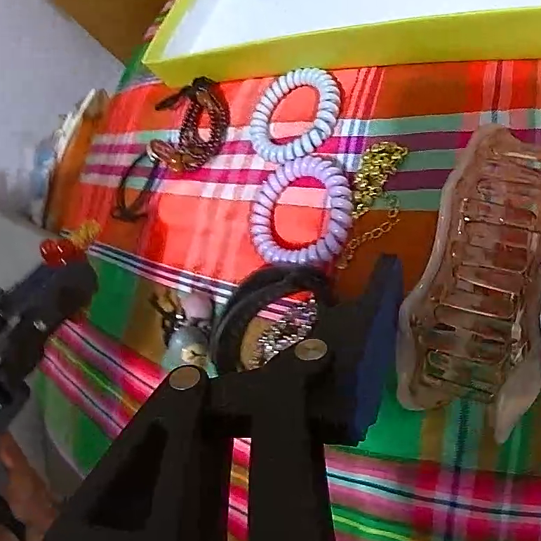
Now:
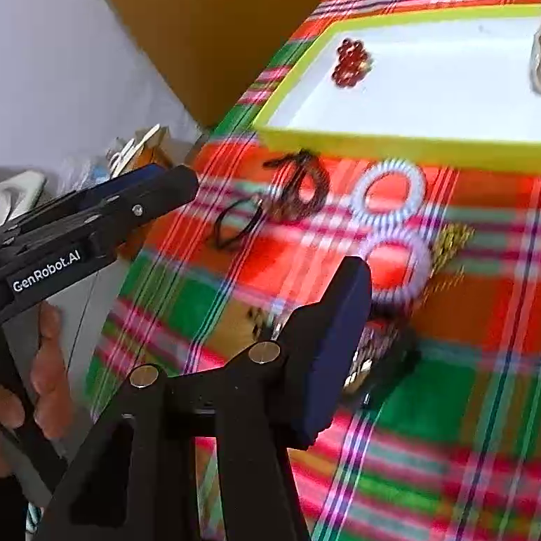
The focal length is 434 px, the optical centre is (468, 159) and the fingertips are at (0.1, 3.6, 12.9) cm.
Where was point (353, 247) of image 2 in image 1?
[258, 193]
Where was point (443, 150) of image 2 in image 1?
[362, 42]
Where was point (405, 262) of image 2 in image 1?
[322, 204]
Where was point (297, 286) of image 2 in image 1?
[202, 253]
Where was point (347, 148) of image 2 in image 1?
[247, 64]
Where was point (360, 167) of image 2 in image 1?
[262, 86]
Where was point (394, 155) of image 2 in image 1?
[300, 63]
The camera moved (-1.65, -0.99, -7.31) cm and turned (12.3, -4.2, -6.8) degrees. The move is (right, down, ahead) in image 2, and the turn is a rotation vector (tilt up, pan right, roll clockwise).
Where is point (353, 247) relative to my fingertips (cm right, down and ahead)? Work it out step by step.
In image 1: (258, 193)
Lens distortion: too large to triangulate
Depth by eye: about 25.9 cm
Right of the camera: about -7.1 cm
Down from the camera: about 5.4 cm
Offset = (right, down, depth) - fingertips = (-7.1, 5.4, 25.9) - (0.1, 3.6, 12.9) = (-7.2, 1.8, 13.0) cm
Is that point where the fingertips would close? no
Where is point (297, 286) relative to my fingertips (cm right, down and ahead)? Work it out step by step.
In image 1: (202, 253)
Lens distortion: too large to triangulate
Depth by eye: about 25.0 cm
Right of the camera: about -10.8 cm
Down from the camera: about 8.0 cm
Offset = (right, down, depth) - fingertips = (-10.8, 8.0, 25.0) - (0.1, 3.6, 12.9) = (-10.9, 4.4, 12.1) cm
Is that point where the fingertips would close? no
